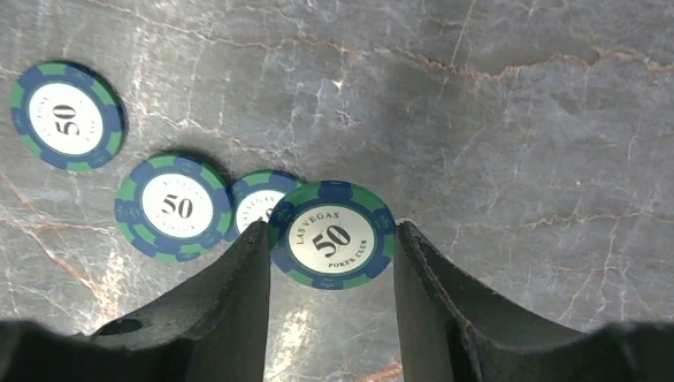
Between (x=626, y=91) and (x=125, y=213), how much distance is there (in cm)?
18.1

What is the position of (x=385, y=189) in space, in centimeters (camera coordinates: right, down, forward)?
(1.8, -0.1, 18.1)

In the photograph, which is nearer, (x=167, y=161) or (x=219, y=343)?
(x=219, y=343)

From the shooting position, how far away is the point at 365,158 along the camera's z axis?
0.176 m

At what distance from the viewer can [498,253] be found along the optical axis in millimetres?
190

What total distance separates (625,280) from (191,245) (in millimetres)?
167

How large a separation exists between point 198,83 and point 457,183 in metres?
0.097

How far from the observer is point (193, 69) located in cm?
16.6

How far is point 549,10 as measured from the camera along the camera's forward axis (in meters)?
0.151

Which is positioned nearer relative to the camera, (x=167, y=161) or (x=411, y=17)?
(x=411, y=17)

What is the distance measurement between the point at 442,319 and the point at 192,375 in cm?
3.8

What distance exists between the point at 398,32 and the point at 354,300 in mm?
106

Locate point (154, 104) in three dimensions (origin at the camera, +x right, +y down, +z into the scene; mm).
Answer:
(-63, -30, 172)

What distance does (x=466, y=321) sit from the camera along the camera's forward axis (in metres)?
0.076

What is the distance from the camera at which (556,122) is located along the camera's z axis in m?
0.166

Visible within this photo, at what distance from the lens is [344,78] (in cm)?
16.4

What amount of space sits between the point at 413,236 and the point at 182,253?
4.15 inches

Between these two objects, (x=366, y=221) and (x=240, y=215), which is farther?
(x=240, y=215)

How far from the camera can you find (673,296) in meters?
0.193

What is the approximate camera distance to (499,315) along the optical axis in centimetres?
7.9

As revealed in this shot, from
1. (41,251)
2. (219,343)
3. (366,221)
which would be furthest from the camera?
(41,251)

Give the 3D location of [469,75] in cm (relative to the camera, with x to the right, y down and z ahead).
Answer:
(4.3, -3.8, 16.1)

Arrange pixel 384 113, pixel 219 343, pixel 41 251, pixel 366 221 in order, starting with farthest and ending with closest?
pixel 41 251
pixel 384 113
pixel 366 221
pixel 219 343
